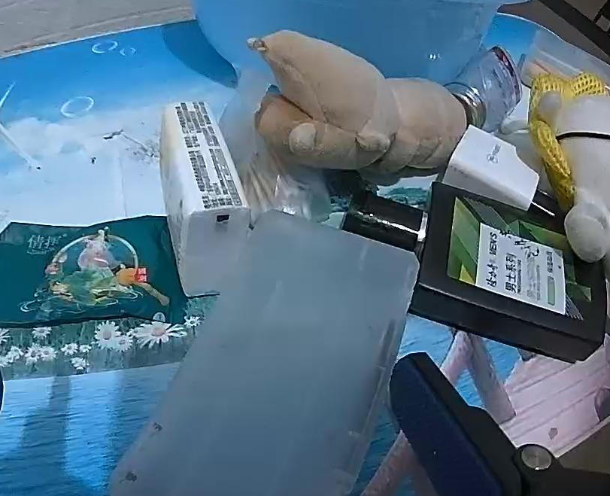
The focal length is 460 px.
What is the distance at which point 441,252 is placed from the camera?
0.170 metres

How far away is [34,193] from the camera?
199 millimetres

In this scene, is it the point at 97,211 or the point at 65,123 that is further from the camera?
the point at 65,123

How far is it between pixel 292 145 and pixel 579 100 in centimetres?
15.1

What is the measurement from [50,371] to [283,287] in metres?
0.091

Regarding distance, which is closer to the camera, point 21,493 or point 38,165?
point 21,493

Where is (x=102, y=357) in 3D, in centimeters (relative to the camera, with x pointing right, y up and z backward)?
(-7.2, -4.1, -15.3)

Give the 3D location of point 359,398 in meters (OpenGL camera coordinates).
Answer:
(0.017, -0.042, -0.125)

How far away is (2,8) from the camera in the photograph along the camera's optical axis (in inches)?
21.68

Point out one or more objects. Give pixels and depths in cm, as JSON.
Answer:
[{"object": "overhanging translucent plastic case", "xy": [268, 396], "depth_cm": 12.3}]

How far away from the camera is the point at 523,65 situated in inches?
12.21

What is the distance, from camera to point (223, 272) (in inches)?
6.44

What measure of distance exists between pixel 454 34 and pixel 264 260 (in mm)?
161

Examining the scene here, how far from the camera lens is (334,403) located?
0.124 metres

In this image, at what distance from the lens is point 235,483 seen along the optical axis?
0.352 feet

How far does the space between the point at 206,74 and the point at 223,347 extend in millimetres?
203

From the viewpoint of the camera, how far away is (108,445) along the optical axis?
0.133 metres

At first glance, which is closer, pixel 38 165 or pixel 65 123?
pixel 38 165
